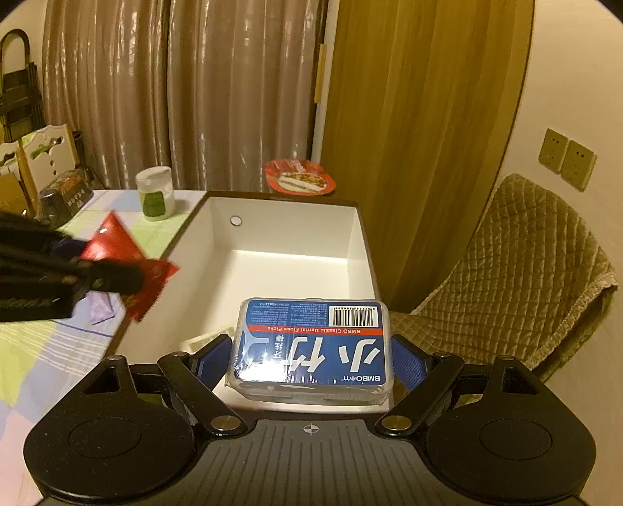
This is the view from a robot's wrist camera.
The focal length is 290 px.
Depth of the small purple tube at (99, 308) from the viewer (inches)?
About 14.3 in.
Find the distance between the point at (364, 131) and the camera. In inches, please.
About 24.6 in.
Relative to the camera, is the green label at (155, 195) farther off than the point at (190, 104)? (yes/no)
No.
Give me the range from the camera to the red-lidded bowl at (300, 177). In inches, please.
About 22.1 in.
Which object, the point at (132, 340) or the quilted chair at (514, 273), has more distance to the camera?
The quilted chair at (514, 273).
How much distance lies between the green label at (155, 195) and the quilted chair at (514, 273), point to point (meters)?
About 0.791 m.
